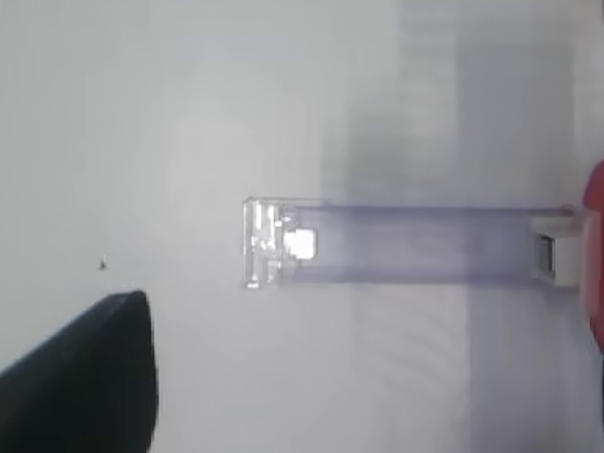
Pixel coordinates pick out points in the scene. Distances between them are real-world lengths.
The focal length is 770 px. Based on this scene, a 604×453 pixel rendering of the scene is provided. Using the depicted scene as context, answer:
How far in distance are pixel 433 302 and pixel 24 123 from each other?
19.6 centimetres

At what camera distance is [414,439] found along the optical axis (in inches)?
14.08

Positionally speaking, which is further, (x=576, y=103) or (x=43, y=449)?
(x=576, y=103)

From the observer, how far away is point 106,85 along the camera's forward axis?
341 millimetres

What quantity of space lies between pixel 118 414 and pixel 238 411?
0.26 m

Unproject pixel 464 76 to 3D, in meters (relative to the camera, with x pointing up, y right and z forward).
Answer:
(0.066, 0.072, 0.331)

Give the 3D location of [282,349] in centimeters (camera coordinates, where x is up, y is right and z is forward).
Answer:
(-5.5, -0.8, 35.5)

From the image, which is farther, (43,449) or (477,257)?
(477,257)

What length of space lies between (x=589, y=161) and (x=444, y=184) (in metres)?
0.07

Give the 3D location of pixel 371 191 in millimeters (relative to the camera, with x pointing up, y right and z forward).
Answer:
(16, 31, 341)

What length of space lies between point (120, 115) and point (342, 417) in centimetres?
16.6

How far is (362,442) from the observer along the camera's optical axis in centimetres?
35.9

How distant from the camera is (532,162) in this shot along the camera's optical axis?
335 millimetres

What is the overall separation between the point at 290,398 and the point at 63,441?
0.27 meters

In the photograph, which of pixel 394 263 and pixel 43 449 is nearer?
pixel 43 449

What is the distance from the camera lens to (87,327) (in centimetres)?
10.8

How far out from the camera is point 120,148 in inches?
13.59

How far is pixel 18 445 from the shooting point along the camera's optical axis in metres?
0.08

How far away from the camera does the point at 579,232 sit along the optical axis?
30.0 cm

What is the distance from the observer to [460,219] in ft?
1.12

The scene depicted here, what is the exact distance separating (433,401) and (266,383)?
75mm
